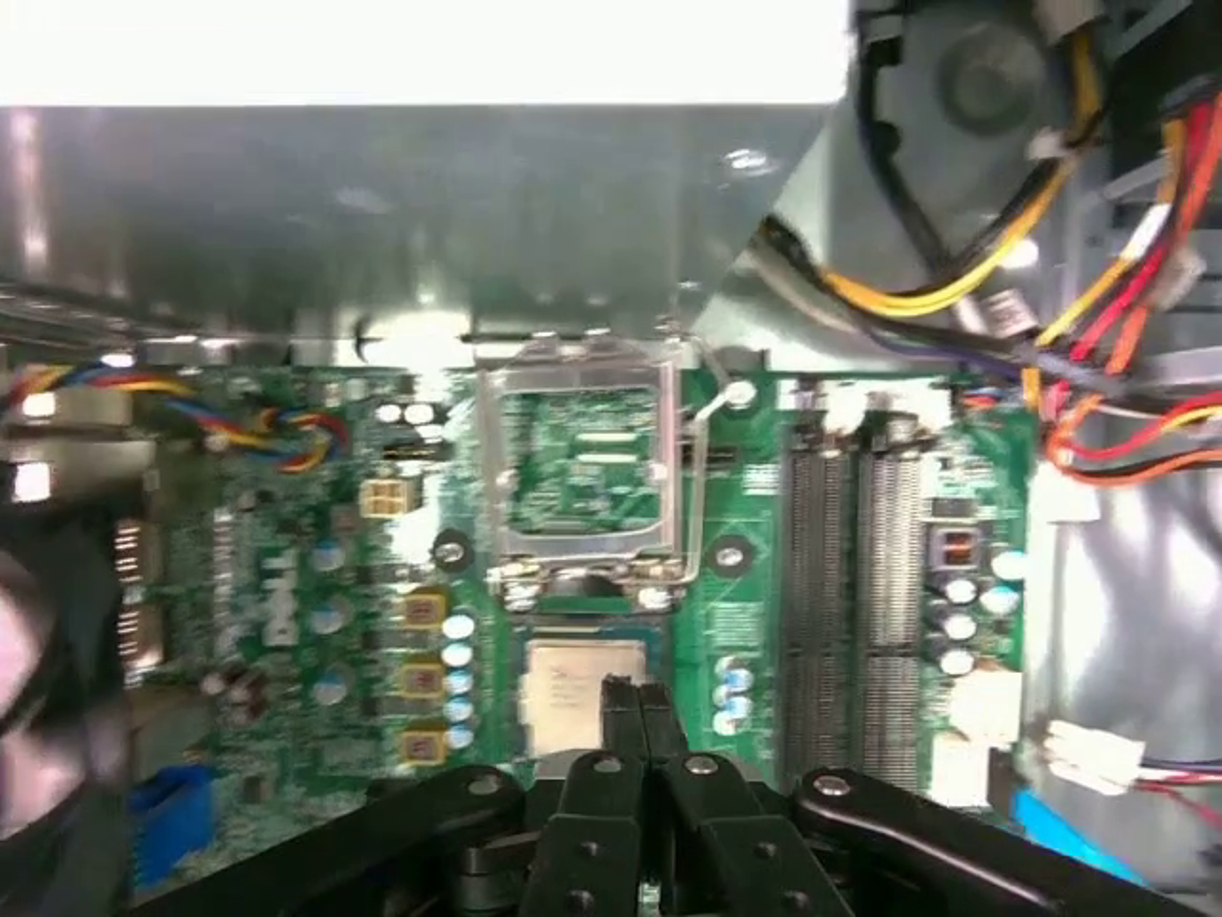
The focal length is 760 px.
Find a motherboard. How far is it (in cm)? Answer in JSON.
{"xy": [783, 545], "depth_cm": 19.9}
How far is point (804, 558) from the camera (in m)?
0.198
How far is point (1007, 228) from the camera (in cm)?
15.0
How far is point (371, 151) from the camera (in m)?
0.070
